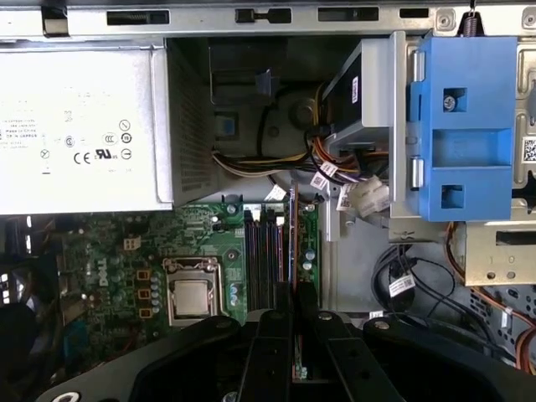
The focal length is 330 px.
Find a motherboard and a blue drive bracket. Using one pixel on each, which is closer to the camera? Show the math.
Motherboard: at (146, 275), depth ≈ 30.4 cm
Blue drive bracket: at (462, 105), depth ≈ 14.9 cm
Depths: 14.9 < 30.4
Closer: blue drive bracket
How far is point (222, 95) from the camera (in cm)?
15.9
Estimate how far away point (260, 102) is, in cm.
16.2
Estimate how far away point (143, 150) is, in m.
0.158
